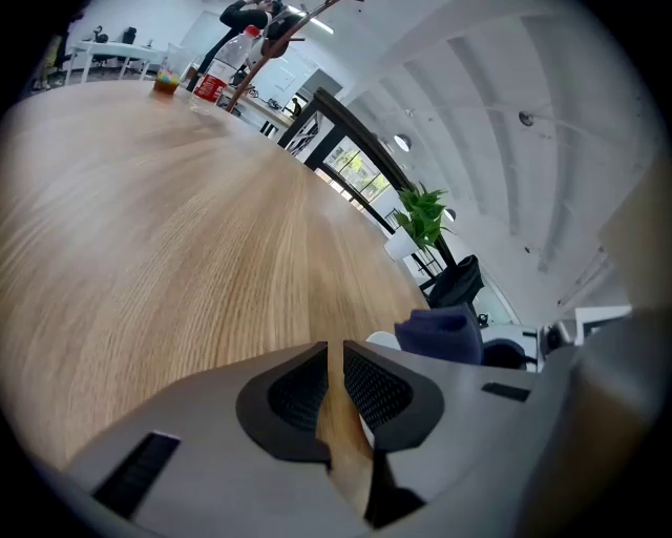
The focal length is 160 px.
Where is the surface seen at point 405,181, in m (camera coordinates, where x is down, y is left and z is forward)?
(-0.407, -0.343, 0.671)

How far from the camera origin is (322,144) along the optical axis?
0.553m

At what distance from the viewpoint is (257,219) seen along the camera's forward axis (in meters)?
0.164

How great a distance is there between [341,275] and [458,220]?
6.590m

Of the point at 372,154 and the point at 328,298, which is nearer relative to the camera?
the point at 328,298

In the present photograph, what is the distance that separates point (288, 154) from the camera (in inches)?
16.76

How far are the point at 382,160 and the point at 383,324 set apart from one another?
2.219 ft

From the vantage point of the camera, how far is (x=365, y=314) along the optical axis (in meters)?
0.204

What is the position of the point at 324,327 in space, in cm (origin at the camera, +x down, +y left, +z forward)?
(5.7, 0.9, 14.2)

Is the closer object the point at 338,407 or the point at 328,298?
the point at 338,407

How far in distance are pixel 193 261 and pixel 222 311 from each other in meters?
0.042

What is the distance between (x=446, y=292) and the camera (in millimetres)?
1029

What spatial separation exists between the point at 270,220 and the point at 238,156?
0.160 metres

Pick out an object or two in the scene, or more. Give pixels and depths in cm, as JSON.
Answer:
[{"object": "plate", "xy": [384, 339], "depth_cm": 18.1}]

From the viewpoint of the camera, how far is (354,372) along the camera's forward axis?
0.087 meters

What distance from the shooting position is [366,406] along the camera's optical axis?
6.9cm

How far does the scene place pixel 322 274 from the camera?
0.191 m

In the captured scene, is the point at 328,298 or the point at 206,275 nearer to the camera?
the point at 206,275
